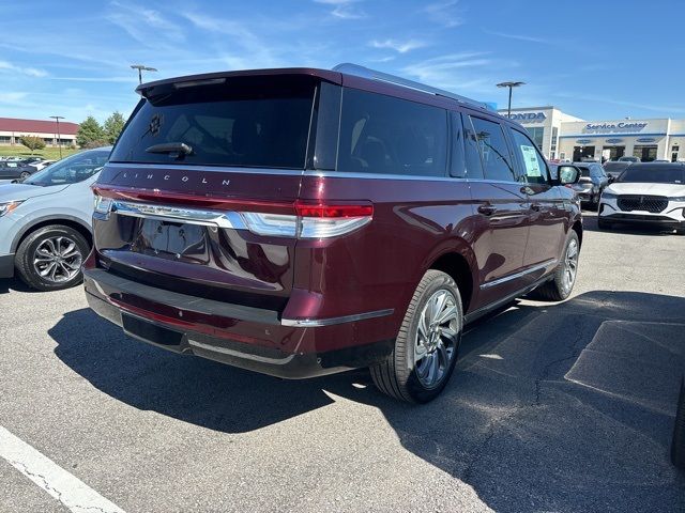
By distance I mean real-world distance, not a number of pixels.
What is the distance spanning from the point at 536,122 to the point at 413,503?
70083 millimetres

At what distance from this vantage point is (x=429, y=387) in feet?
11.7

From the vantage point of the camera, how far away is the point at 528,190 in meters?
4.90

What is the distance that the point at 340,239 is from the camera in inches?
104

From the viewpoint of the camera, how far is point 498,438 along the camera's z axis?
3203 mm

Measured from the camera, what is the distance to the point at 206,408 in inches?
139

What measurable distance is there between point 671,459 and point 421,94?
2.61 meters

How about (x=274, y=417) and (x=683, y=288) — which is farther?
(x=683, y=288)

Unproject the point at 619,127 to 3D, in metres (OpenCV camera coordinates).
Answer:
(33.04, -15.40, 65.06)

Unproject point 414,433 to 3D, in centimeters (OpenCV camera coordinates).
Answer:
(43, 106, 326)

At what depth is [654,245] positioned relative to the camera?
11250 millimetres

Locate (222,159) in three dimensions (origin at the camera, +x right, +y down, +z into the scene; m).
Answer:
(-0.65, -0.52, 2.94)

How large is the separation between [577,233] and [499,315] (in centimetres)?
174

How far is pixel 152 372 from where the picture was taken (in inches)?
161

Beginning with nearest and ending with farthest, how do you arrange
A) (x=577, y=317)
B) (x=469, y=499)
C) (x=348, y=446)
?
(x=469, y=499), (x=348, y=446), (x=577, y=317)

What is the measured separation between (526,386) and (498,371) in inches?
11.9

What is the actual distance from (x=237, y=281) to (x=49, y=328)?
3.23 metres

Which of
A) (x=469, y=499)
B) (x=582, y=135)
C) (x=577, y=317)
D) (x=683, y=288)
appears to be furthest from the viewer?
(x=582, y=135)

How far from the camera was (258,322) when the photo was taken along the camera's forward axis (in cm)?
262

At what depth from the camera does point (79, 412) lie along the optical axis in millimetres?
3449

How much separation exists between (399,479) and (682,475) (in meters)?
1.50

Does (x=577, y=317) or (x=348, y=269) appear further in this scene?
(x=577, y=317)
